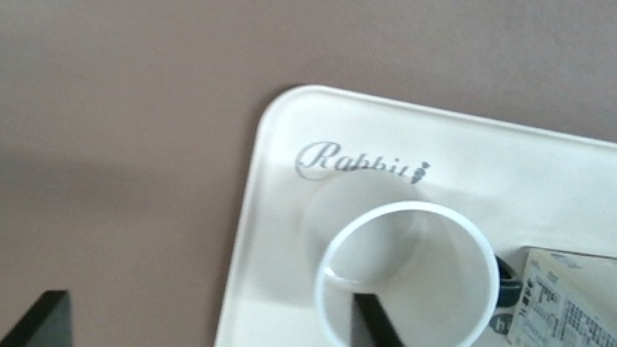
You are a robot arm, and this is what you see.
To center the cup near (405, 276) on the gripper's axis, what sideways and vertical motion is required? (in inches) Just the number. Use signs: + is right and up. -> (4.6, -2.0)
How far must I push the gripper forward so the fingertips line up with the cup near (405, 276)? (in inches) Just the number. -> 6.8
